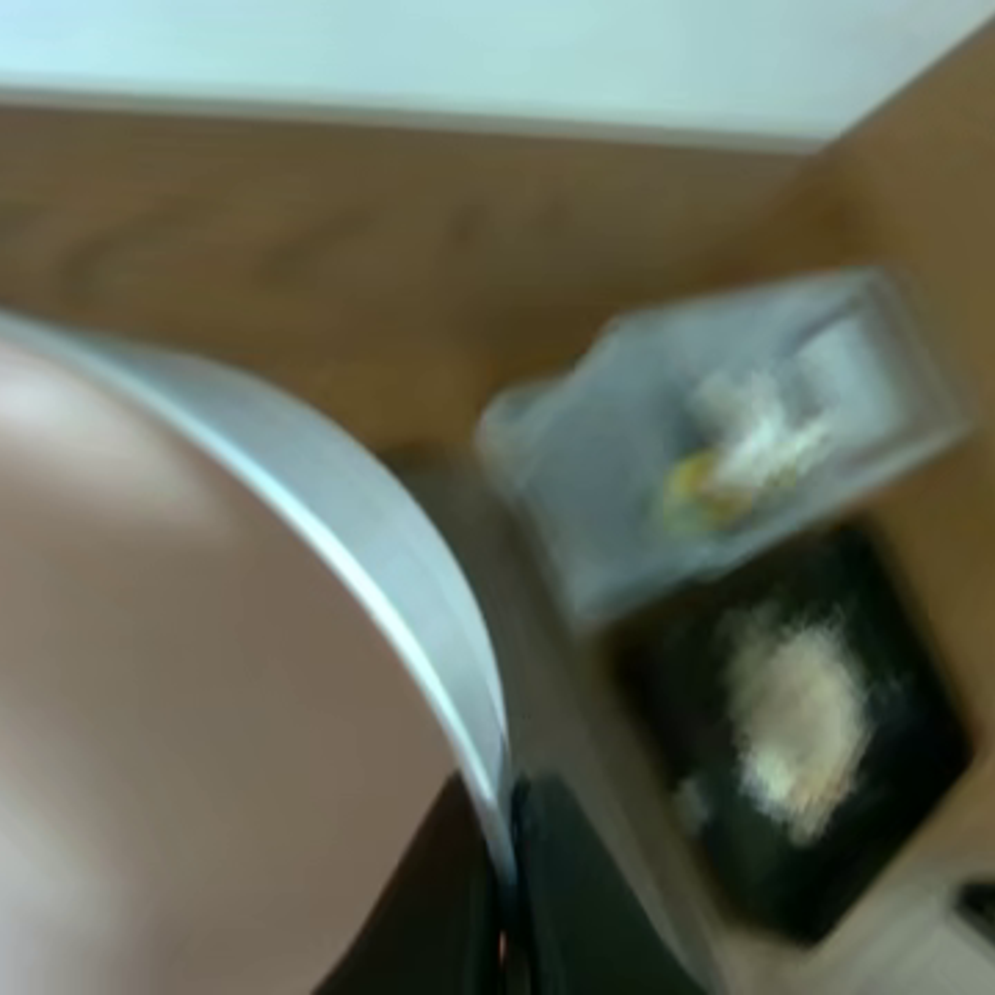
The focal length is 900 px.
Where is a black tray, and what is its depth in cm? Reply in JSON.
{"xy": [797, 885], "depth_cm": 52.3}
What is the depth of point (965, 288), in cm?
85.9
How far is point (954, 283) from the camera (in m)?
0.867
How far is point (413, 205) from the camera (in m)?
0.547
